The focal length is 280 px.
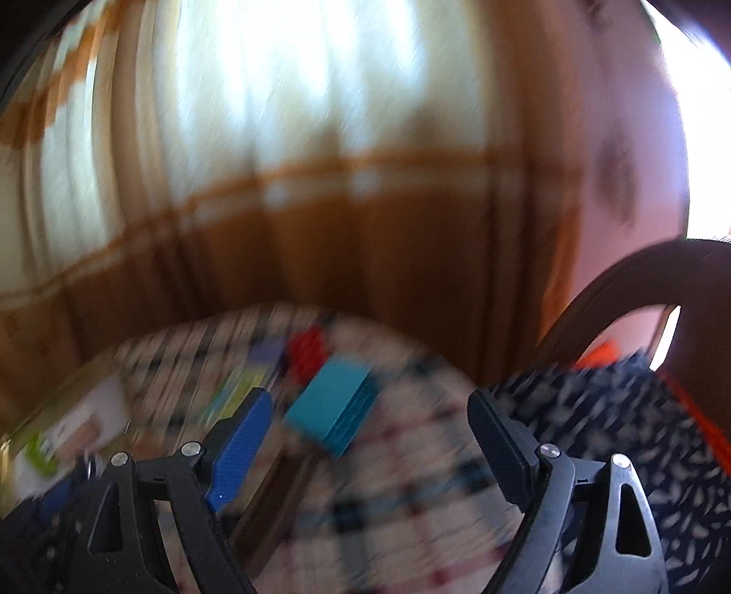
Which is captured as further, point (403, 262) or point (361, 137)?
point (403, 262)

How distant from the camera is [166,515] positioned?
0.439 feet

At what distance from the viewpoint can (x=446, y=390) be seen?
0.21m

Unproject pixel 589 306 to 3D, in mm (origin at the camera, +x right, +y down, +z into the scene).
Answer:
(309, -13, 304)

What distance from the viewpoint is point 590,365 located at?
0.969 ft

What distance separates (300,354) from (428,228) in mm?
297

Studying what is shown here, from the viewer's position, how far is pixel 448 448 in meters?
0.17

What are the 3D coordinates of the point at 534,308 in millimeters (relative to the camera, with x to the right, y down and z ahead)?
(244, -10, 360)

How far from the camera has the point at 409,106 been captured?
358 mm

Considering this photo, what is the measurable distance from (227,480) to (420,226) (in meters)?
0.43

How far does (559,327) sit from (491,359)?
0.15 m

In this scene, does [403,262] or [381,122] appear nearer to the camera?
[381,122]

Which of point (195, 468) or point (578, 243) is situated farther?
point (578, 243)

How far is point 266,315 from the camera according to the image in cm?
36.3

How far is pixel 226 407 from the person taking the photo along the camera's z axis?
0.673ft

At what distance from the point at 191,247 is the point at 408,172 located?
0.44 metres

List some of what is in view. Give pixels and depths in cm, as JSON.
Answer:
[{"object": "teal block", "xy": [336, 407], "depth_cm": 18.5}]

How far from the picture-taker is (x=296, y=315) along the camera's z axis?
1.149ft
